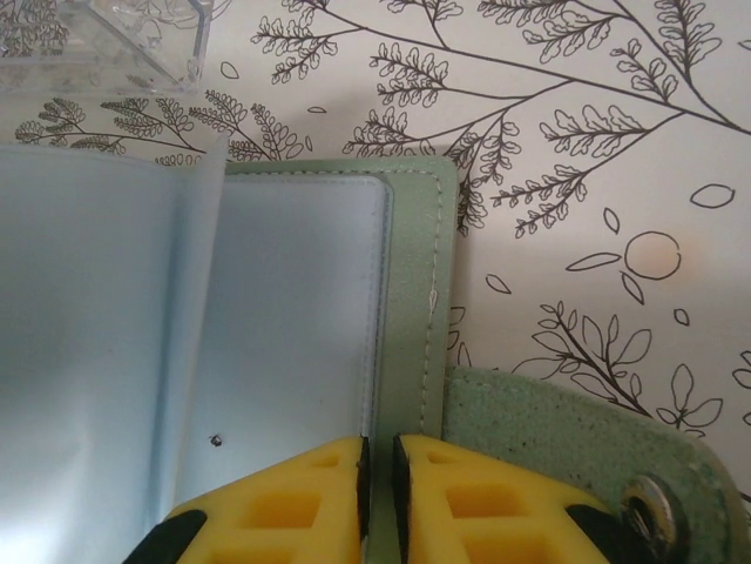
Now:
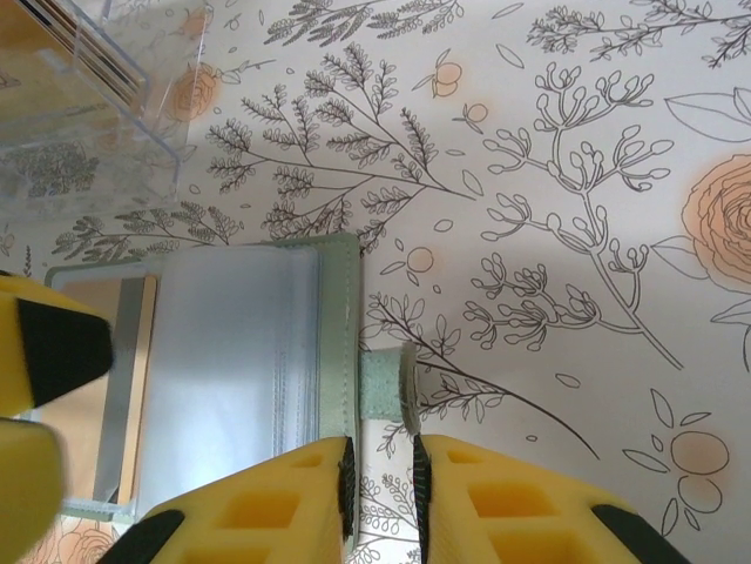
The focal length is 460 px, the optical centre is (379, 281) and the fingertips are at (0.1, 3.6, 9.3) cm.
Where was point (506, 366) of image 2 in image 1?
out of view
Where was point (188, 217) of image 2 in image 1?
[217, 119]
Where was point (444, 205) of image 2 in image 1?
[719, 154]
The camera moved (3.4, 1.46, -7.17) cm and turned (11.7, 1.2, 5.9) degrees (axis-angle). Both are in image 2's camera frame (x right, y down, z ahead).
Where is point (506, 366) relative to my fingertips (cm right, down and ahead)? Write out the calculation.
Match in image 1: out of view, so can't triangulate
Depth ≈ 13.8 cm
Right of the camera = (x - centre x) * depth / focal length = (506 - 379) * 13.8 / 460 = 3.8 cm
Down from the camera = (y - centre y) * depth / focal length = (366 - 281) * 13.8 / 460 = 2.5 cm
From the fingertips = (right, down, depth) - fingertips = (3.8, 2.5, 13.8) - (0.1, 3.6, 9.3) = (3.7, -1.1, 4.5) cm
Between the fingers? no
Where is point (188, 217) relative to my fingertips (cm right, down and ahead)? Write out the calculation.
Match in image 1: (217, 119)
Lens distortion: small
Without the rotation = (217, 119) rotated by (-11.7, -1.2, -5.9) degrees = (203, 235)
Shift in y = 235 - 217 = 18 px
Pixels from centre = 235 - 281 = -46 px
Depth = (focal length * move down - pixels from centre * move ahead) / shift = (460 * 1.46 - (-46) * (-7.17)) / 18 = (671.6 - 329.82) / 18 = 341.78 / 18 = 19.0 cm
Right of the camera = (x - centre x) * depth / focal length = (188 - 379) * 19.0 / 460 = -7.9 cm
Down from the camera = (y - centre y) * depth / focal length = (217 - 281) * 19.0 / 460 = -2.6 cm
From the fingertips = (right, down, depth) - fingertips = (-7.9, -2.6, 19.0) - (0.1, 3.6, 9.3) = (-8.0, -6.2, 9.7) cm
Between the fingers? no
